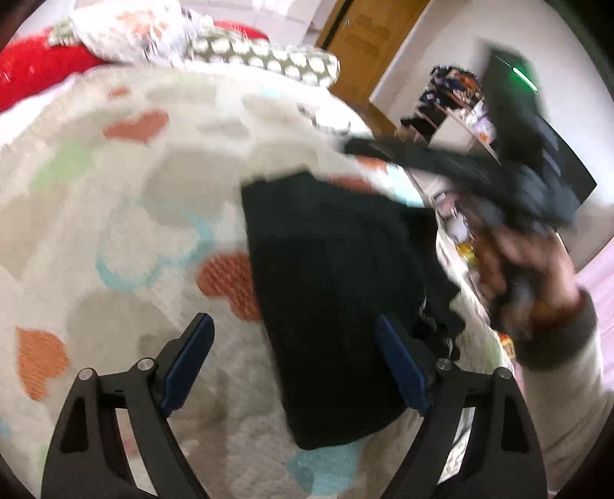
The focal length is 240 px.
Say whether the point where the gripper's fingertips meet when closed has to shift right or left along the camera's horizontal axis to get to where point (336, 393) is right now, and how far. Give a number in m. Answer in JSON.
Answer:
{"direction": "right", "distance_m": 0.026}

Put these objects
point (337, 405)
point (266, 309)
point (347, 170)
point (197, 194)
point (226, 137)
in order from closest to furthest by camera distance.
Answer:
point (337, 405)
point (266, 309)
point (197, 194)
point (226, 137)
point (347, 170)

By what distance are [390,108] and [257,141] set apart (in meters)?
2.807

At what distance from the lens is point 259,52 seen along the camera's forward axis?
0.429 metres

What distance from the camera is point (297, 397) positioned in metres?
0.126

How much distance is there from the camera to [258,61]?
0.447 metres

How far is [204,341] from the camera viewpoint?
100 mm

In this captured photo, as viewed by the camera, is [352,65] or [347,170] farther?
[352,65]

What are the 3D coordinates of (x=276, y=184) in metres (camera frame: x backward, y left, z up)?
(-0.213, 0.018, 0.062)

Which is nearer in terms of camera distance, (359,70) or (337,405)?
(337,405)

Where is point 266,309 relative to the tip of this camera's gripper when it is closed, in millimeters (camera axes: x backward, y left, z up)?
(-25, 19, -5)

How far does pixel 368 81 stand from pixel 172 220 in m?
3.110

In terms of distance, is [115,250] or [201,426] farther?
[115,250]

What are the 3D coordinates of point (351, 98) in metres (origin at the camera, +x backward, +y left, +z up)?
(-2.445, -0.696, 1.898)

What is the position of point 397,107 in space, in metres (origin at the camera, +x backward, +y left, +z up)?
(-2.169, -1.178, 1.658)

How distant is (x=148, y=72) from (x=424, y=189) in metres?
1.625

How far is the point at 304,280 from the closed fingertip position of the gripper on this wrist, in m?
0.036

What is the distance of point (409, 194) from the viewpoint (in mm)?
343

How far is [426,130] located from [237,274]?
2127 millimetres

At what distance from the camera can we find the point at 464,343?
0.200 meters

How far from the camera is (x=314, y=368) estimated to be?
0.135 metres

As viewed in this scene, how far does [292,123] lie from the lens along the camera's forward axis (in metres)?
0.330

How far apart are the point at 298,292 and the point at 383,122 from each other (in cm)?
278.8

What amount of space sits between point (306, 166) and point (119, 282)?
8.96 inches

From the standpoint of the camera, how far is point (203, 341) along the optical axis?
0.099m

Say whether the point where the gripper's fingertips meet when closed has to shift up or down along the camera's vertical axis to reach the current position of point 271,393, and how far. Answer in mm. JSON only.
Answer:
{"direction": "down", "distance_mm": 54}

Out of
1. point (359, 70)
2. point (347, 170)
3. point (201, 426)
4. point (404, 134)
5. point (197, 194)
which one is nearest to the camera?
point (201, 426)
